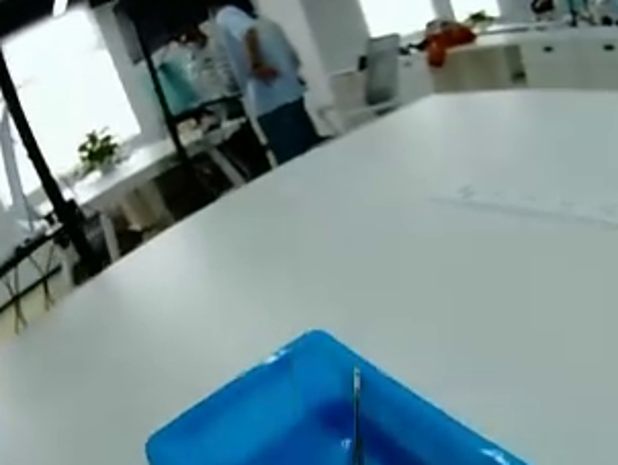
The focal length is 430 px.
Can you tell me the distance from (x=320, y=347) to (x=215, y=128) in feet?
6.98

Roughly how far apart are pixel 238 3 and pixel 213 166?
3.016ft

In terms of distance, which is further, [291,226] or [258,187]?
[258,187]

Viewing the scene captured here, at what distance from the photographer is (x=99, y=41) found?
3.73 meters

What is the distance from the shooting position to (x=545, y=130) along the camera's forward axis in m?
0.59

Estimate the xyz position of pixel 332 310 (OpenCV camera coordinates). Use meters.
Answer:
(0.019, 0.064, 0.353)

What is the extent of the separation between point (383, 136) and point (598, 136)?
0.42 m

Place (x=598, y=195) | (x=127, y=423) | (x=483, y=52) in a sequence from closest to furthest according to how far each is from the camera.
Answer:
(x=127, y=423) < (x=598, y=195) < (x=483, y=52)

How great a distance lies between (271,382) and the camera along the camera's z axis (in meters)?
0.23

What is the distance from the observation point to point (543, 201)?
39.6 cm

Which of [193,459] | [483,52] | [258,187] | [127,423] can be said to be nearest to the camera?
[193,459]

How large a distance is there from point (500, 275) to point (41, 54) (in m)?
4.54

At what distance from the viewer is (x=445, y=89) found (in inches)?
110.51

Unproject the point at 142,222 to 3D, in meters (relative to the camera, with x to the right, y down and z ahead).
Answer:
(-1.191, -0.091, 2.926)

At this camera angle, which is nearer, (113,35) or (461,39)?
(461,39)

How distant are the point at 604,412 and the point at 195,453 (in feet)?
0.73

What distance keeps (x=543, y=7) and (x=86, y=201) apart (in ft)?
17.71

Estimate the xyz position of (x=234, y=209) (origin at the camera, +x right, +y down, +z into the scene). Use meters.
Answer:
(-0.125, -0.038, 0.716)

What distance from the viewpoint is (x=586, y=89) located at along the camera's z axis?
2.02m

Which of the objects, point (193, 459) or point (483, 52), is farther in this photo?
point (483, 52)

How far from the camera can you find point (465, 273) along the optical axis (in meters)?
0.33

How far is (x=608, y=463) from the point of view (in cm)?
14.7

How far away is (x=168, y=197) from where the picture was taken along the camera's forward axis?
2.78 metres
